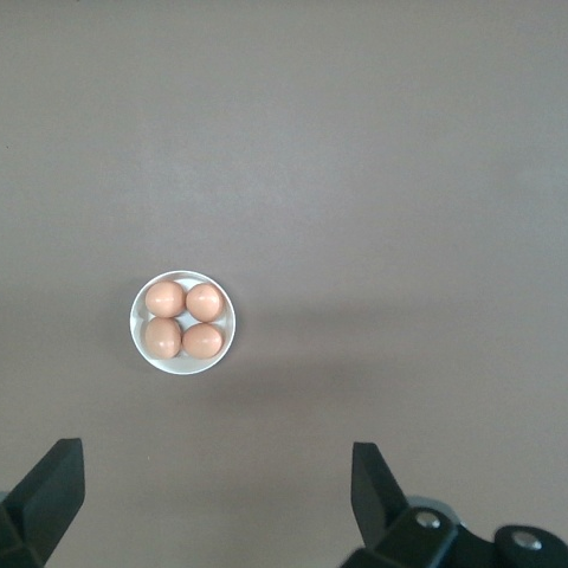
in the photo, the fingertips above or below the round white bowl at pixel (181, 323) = below
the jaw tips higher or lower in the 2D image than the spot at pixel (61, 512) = higher
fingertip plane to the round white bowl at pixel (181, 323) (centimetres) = 37.5
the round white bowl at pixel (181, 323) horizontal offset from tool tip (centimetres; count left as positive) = 6.9
